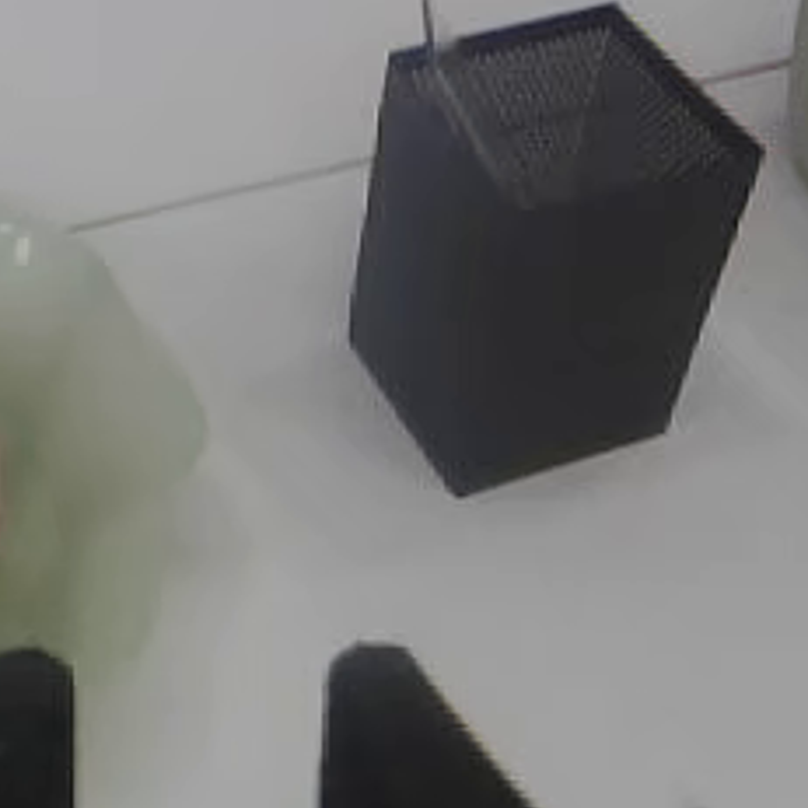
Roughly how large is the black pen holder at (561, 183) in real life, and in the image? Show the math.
True span ≈ 13.0 cm
Opposite edges: (518, 475), (589, 12)
Apparent span = √((589 − 518)² + (475 − 12)²) = 468 px
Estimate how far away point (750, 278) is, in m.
0.56
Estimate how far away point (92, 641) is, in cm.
40.0
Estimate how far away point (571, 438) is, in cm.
48.7
